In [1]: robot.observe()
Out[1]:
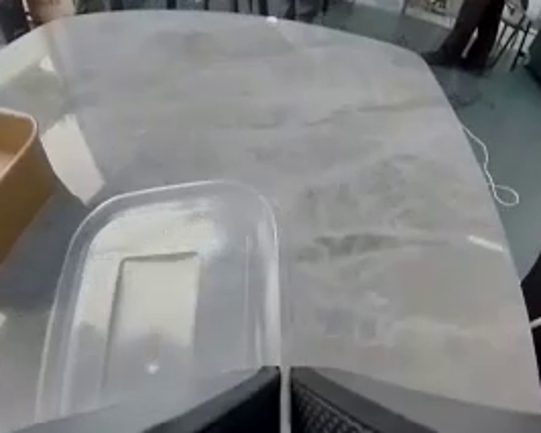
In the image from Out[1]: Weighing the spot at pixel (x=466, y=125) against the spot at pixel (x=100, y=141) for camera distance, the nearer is the spot at pixel (x=100, y=141).
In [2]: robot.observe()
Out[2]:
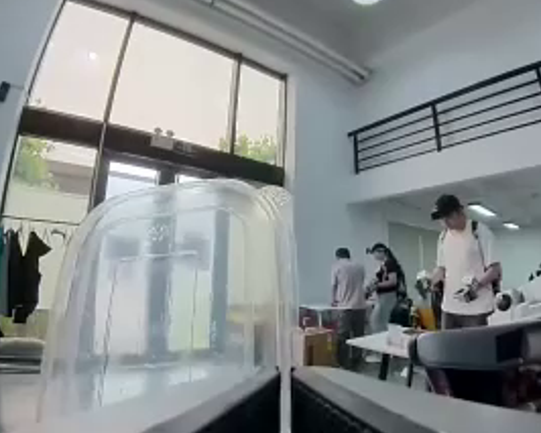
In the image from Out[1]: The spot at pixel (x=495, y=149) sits 1546 millimetres from the camera.
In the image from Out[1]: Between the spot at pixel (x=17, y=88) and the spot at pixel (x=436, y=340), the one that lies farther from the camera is the spot at pixel (x=17, y=88).
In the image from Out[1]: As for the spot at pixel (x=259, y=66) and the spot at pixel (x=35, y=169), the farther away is the spot at pixel (x=259, y=66).
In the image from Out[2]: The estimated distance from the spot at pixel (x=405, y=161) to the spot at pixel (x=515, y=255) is 4456 millimetres.
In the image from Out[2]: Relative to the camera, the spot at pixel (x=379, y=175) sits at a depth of 4493 millimetres.
